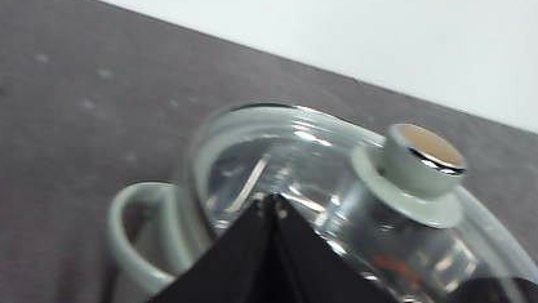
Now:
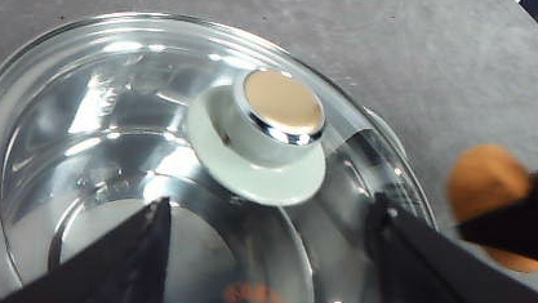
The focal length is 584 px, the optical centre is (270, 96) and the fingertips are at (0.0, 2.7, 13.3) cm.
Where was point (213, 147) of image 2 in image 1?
[372, 176]
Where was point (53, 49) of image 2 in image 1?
[249, 119]
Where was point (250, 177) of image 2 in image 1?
[401, 200]
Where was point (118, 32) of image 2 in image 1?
[293, 123]
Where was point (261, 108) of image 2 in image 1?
[415, 145]
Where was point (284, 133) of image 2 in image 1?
[433, 162]
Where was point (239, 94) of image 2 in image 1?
[397, 134]
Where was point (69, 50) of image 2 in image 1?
[258, 124]
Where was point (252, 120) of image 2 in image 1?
[407, 150]
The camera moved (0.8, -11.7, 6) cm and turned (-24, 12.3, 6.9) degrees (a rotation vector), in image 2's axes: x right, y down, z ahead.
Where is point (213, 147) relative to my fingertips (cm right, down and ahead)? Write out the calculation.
In image 1: (372, 176)
Lens distortion: small
Corrected for the turn = (372, 176) rotated by (24, -12.3, -6.9) degrees = (239, -79)
Parallax in y = -79 - 147 = -226 px
Pixels from centre = -79 - 96 = -175 px
Depth = (focal length * move down - pixels from centre * move ahead) / parallax = (584 * (-11.7) - (-175) * 6) / (-226) = (-6832.8 - (-1050)) / (-226) = -5782.8 / (-226) = 25.6 cm
Right of the camera = (x - centre x) * depth / focal length = (213 - 270) * 25.6 / 584 = -2.5 cm
Down from the camera = (y - centre y) * depth / focal length = (147 - 96) * 25.6 / 584 = 2.2 cm
Offset = (right, down, depth) - fingertips = (-2.5, 2.2, 25.6) - (0.0, 2.7, 13.3) = (-2.5, -0.5, 12.3) cm
Would the fingertips close on that exact spot? no
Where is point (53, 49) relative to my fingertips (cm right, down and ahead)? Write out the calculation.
In image 1: (249, 119)
Lens distortion: small
Corrected for the turn = (249, 119) rotated by (24, -12.3, -6.9) degrees = (99, -130)
Parallax in y = -130 - 49 = -179 px
Pixels from centre = -130 - 96 = -226 px
Depth = (focal length * move down - pixels from centre * move ahead) / parallax = (584 * (-11.7) - (-226) * 6) / (-179) = (-6832.8 - (-1356)) / (-179) = -5476.8 / (-179) = 30.6 cm
Right of the camera = (x - centre x) * depth / focal length = (53 - 270) * 30.6 / 584 = -11.4 cm
Down from the camera = (y - centre y) * depth / focal length = (49 - 96) * 30.6 / 584 = -2.5 cm
Offset = (right, down, depth) - fingertips = (-11.4, -2.5, 30.6) - (0.0, 2.7, 13.3) = (-11.4, -5.2, 17.3) cm
Would the fingertips close on that exact spot? no
